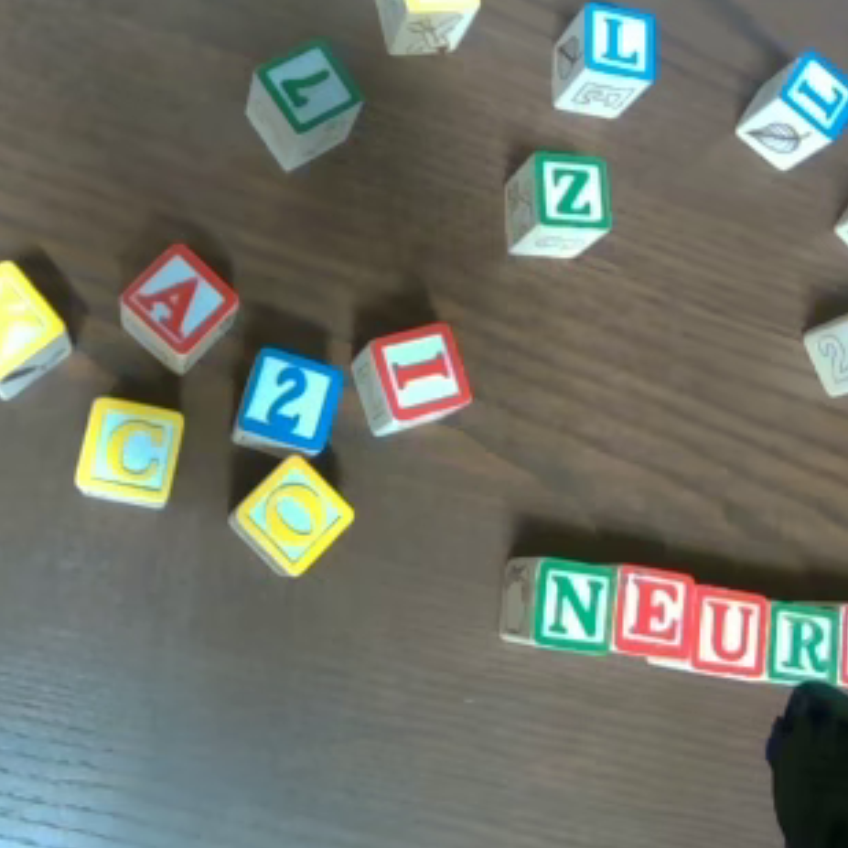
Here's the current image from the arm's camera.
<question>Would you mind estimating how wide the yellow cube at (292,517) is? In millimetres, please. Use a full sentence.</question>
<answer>Measured across, the yellow cube at (292,517) comes to 32 mm.</answer>
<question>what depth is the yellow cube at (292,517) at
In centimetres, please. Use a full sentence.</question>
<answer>The depth of the yellow cube at (292,517) is 29.3 cm.</answer>
